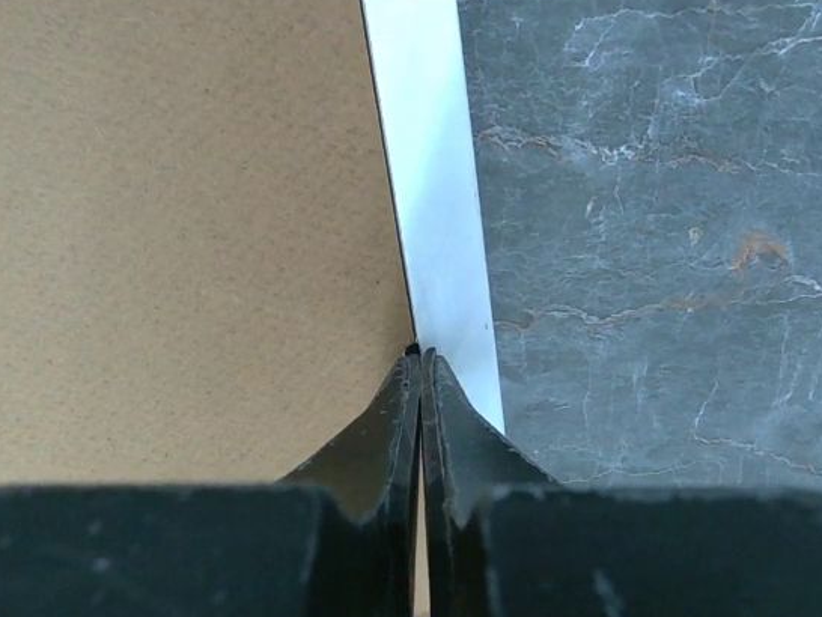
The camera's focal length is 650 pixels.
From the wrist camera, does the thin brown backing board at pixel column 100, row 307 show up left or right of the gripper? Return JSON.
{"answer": "left"}
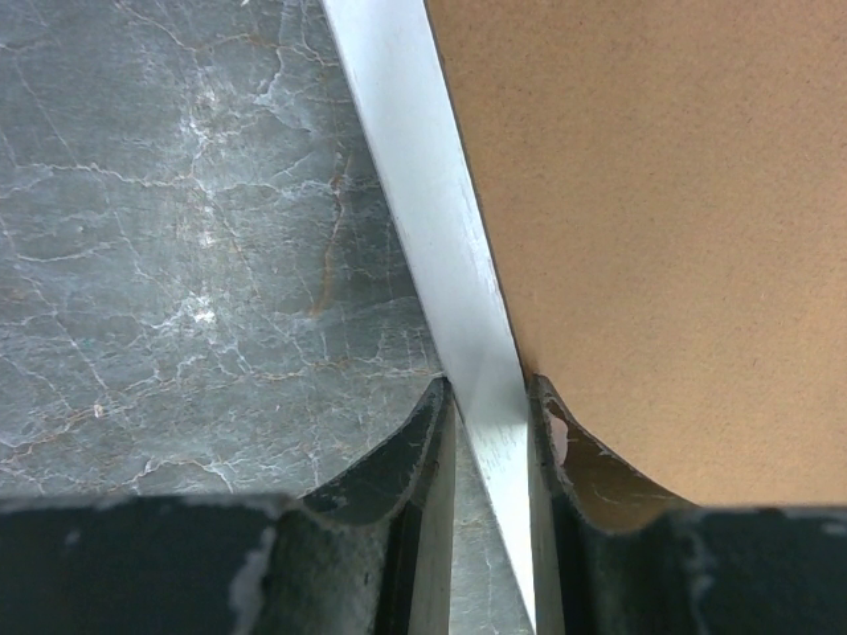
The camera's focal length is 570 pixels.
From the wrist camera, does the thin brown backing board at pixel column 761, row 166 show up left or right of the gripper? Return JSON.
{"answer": "right"}
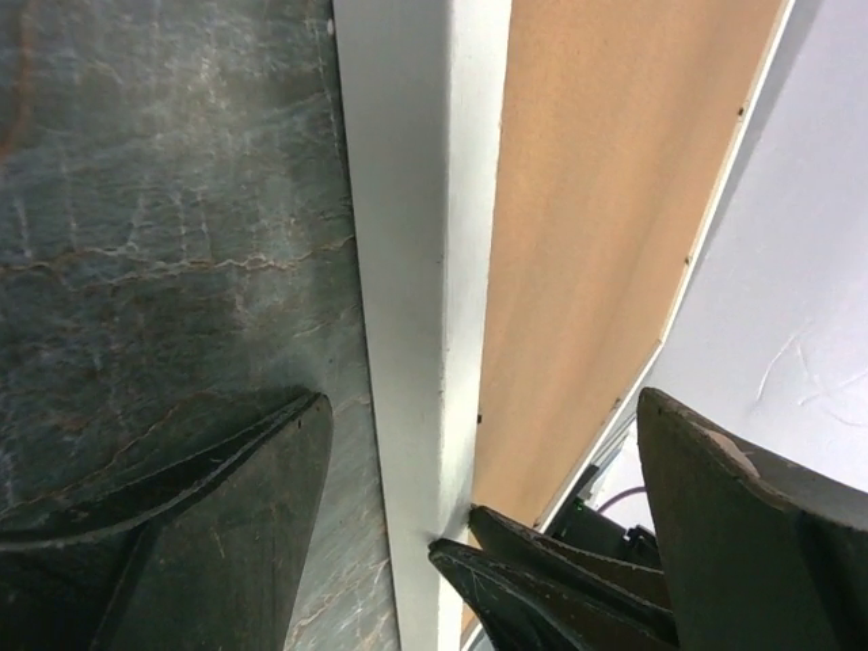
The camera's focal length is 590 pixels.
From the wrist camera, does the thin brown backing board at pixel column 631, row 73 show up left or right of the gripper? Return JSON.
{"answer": "right"}
